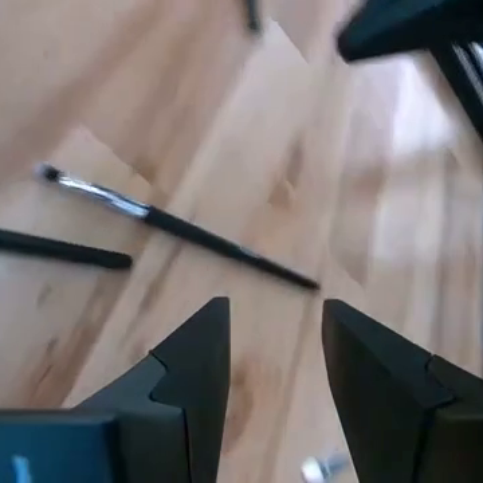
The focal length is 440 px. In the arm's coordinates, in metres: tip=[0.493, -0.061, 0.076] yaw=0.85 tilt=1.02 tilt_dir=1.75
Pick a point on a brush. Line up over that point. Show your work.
Brush: at (148, 213)
Where the gripper would land: (153, 347)
Offset right in the image ≈ -0.008 m
Offset up in the image ≈ 0.046 m
Image right, in the arm's axes = (cos(yaw), sin(yaw)) = (cos(0.85), sin(0.85)) = (0.660, 0.751)
Image up, in the arm's axes = (-sin(yaw), cos(yaw)) = (-0.751, 0.660)
Move = offset right × image right + offset up × image up = -0.008 × (0.660, 0.751) + 0.046 × (-0.751, 0.660) = (-0.040, 0.024) m
Target = tip + move = (0.493, -0.061) + (-0.040, 0.024) = (0.453, -0.037) m
Distance to move = √((-0.040)² + 0.024²) = 0.047 m
Lined up before the move (within 0.02 m)? 0.047 ≥ 0.02, so no
